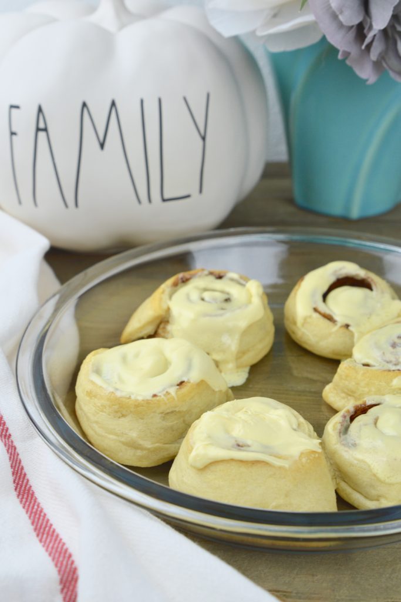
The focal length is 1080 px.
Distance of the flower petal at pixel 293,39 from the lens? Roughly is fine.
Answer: 64 centimeters, roughly.
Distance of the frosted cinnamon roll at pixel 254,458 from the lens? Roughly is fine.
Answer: 46 centimeters, roughly.
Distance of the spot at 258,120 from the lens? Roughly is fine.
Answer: 69 centimeters, roughly.
